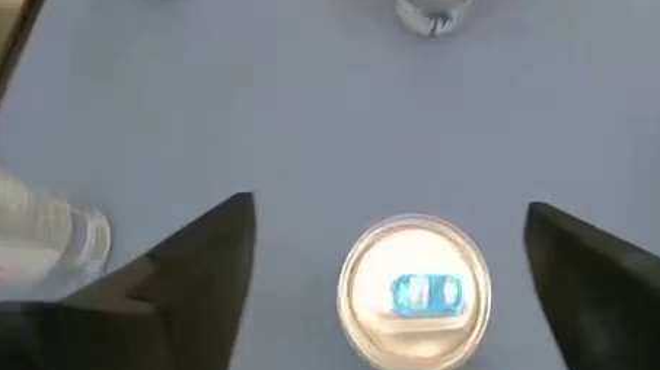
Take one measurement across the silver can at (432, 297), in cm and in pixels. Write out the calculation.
Actual size ≈ 5.1 cm
Opposite edges: (338, 297), (490, 297)
Size in pixels = 490 − 338 = 152 px
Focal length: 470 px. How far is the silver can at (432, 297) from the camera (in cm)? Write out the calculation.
Depth = focal length × actual size / size in pixels = 470 × 5.1 / 152 = 15.8 cm
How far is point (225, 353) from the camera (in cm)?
8.7
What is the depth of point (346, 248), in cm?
29.7
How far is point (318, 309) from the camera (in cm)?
28.4
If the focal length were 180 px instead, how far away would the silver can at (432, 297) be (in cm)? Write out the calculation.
Depth = focal length × actual size / size in pixels = 180 × 5.1 / 152 = 6.0 cm
